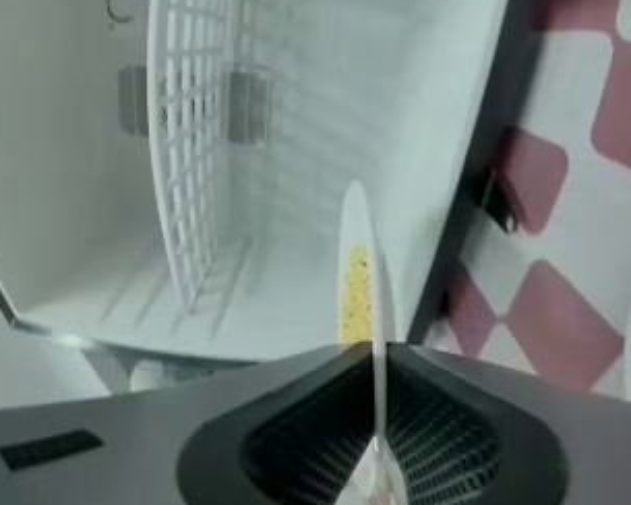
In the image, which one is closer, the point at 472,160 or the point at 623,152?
the point at 623,152

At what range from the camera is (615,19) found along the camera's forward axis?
89 millimetres

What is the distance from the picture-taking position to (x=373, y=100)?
1.164 ft

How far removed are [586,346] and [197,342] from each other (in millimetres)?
318

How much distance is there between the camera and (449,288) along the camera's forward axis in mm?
300

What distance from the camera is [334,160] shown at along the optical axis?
15.99 inches

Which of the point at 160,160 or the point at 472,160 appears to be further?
the point at 160,160

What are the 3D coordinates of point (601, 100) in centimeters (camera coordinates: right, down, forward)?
(15.3, -7.9, 11.2)

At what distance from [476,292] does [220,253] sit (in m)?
0.315

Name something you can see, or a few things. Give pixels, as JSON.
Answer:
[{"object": "wire rack", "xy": [193, 121]}, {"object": "fridge", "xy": [52, 87]}]

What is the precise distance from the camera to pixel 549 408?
59 mm

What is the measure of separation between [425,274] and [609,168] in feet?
0.523

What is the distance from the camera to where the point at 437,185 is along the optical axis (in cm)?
21.7

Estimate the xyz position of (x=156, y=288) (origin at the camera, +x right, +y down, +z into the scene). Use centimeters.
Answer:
(-18.3, 4.4, 35.9)

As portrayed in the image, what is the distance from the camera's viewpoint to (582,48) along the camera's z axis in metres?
0.117

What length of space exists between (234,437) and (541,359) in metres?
0.194

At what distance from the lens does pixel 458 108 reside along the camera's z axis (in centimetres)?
18.1

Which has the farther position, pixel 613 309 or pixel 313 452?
pixel 613 309
